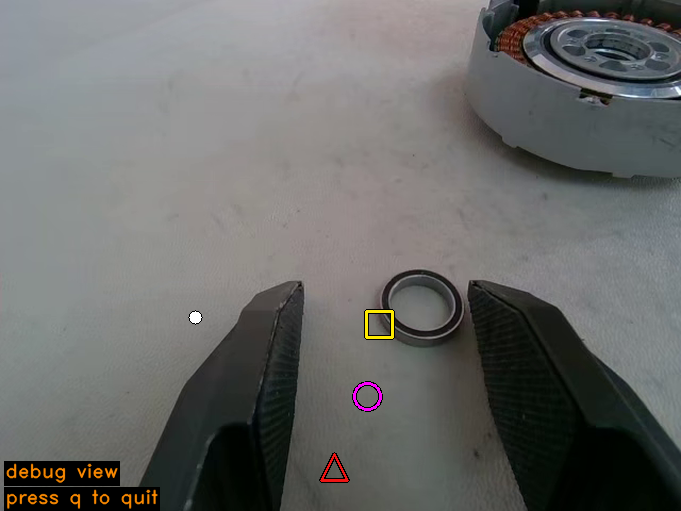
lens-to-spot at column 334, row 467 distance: 8.2 centimeters
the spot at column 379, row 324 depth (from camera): 10.3 centimeters
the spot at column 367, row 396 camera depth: 9.1 centimeters
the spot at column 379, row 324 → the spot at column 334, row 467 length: 3.4 centimeters
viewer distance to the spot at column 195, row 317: 10.4 centimeters
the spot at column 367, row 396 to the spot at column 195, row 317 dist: 4.7 centimeters
